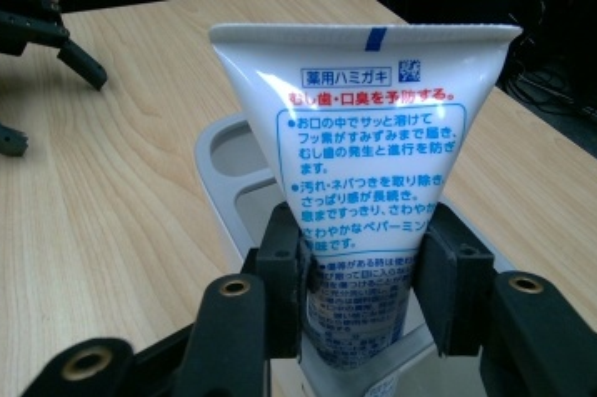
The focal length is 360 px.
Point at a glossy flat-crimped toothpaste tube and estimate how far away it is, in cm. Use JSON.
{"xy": [362, 132], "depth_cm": 7.6}
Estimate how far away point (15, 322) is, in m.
0.202
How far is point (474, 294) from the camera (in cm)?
7.3
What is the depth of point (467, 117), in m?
0.077
